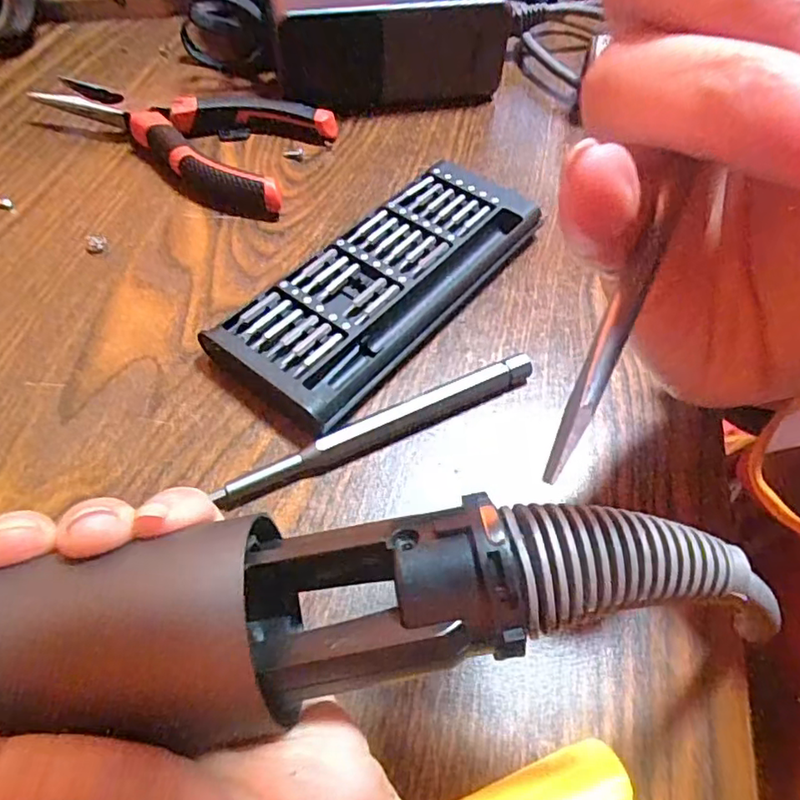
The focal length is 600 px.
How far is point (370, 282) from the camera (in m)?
0.251
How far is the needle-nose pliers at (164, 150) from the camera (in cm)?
31.0
